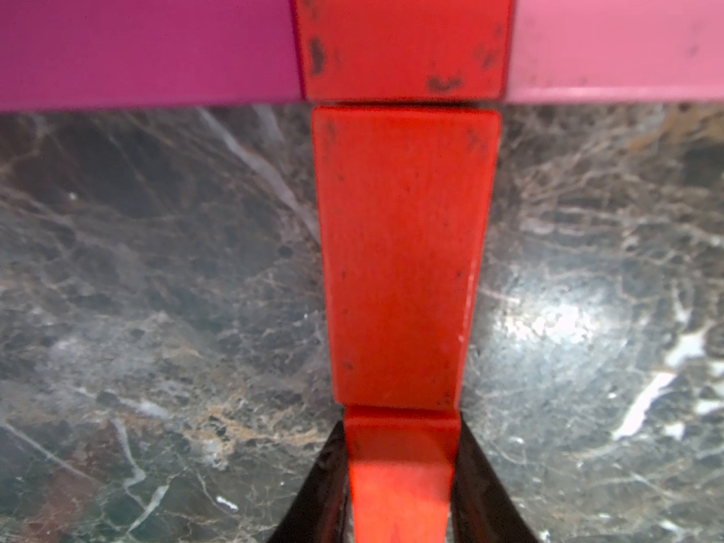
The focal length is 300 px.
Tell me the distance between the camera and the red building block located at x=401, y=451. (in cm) 7.8 centimetres.
